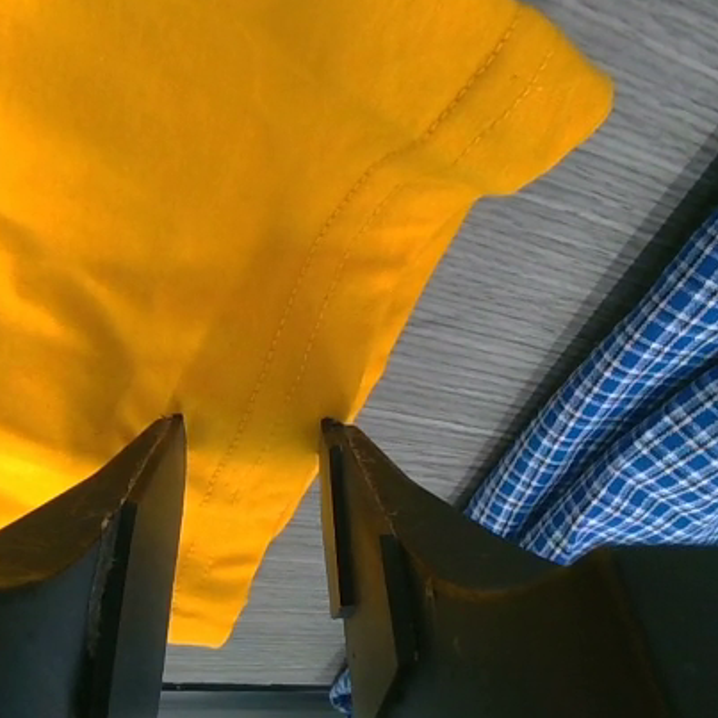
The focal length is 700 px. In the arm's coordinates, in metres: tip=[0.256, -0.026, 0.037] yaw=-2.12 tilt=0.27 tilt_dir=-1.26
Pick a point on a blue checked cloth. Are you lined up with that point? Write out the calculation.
Blue checked cloth: pixel (690, 432)
Where the gripper would land: (246, 397)
Gap right in the picture ≈ 0.105 m
Gap up in the picture ≈ -0.010 m
Picture right, in the arm's axes = (cos(yaw), sin(yaw)) = (cos(-2.12), sin(-2.12)) = (-0.522, -0.853)
Picture up, in the arm's axes = (-sin(yaw), cos(yaw)) = (0.853, -0.522)
Move = gap right × picture right + gap up × picture up = 0.105 × (-0.522, -0.853) + (-0.010) × (0.853, -0.522) = (-0.063, -0.084) m
New position = tip + move = (0.256, -0.026) + (-0.063, -0.084) = (0.193, -0.110) m
Distance to move = √((-0.063)² + (-0.084)²) = 0.105 m
Lined up (within 0.02 m)? 0.105 ≥ 0.02, so no
